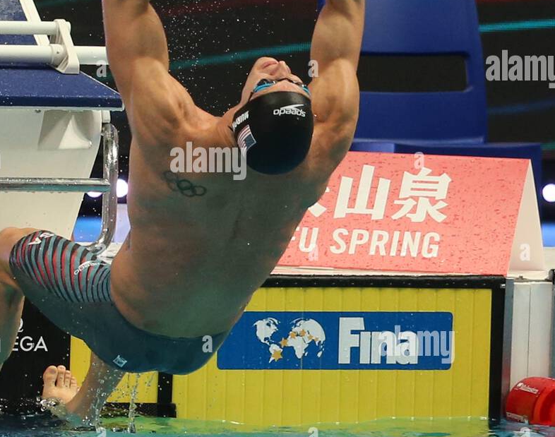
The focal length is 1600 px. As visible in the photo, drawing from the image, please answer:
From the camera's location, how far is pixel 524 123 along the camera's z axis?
29.8 feet

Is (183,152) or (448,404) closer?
(183,152)

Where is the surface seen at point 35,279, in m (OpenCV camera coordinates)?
(-0.71, 0.18, 4.67)

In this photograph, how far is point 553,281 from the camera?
5.76 metres

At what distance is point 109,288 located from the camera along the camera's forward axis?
4.58 metres

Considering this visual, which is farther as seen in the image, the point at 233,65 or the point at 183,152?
the point at 233,65

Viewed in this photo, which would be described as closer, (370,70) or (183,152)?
(183,152)

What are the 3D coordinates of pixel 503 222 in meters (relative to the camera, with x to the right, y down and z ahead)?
(0.81, 0.01, 5.80)

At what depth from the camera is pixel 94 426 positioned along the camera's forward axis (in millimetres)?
5170

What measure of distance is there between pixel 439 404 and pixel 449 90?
366 cm

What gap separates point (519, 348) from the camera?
19.0 ft

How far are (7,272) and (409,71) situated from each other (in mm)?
4615

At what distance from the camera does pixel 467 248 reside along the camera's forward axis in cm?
575

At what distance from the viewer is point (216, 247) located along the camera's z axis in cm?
435

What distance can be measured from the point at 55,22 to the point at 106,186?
65cm

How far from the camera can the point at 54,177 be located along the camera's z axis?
18.1ft

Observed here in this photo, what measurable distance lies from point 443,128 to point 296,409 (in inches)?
95.6

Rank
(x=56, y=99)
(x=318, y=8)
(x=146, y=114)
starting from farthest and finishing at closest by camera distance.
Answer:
(x=318, y=8) → (x=56, y=99) → (x=146, y=114)

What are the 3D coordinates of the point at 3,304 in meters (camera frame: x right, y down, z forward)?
(-0.83, 0.26, 4.82)

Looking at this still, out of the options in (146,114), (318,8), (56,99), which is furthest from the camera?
(318,8)

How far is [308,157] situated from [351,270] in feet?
5.10

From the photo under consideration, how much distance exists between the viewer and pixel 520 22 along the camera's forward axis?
911 centimetres

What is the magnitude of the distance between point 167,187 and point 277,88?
428 millimetres
